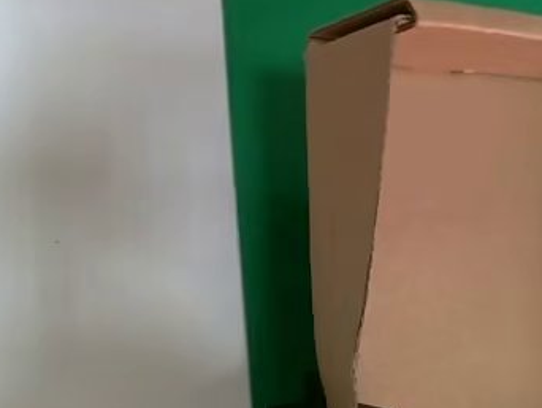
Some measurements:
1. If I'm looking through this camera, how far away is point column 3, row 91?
20.1 cm
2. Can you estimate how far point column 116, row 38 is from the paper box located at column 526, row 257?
16.0 cm
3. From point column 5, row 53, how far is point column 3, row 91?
1.3 cm
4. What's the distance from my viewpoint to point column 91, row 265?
20.5 cm
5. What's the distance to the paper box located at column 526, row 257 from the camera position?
20.5 cm
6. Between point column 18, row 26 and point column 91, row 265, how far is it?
8.3 cm
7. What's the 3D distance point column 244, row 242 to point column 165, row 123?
5.1 cm
